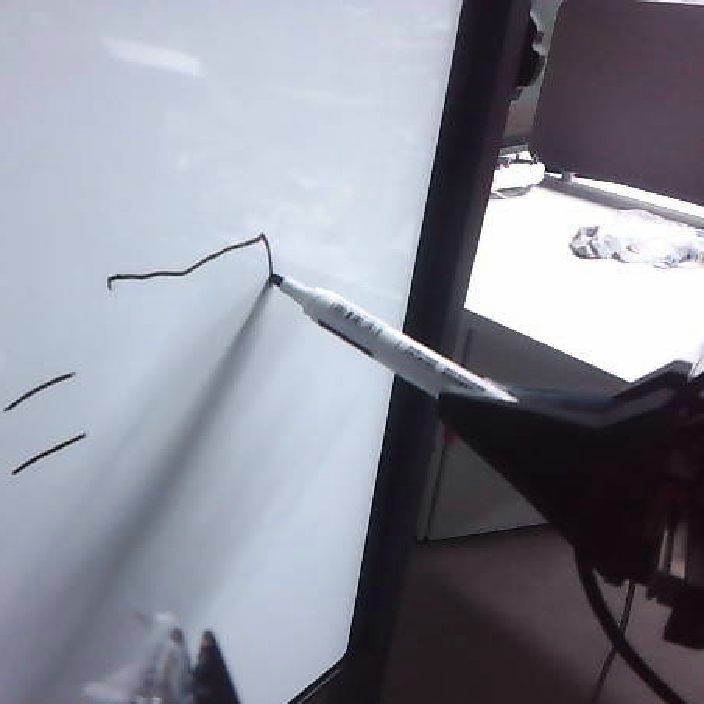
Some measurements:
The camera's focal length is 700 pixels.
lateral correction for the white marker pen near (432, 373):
right
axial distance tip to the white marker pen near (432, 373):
17.9 centimeters
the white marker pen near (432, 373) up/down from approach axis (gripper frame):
down: 5.4 centimeters
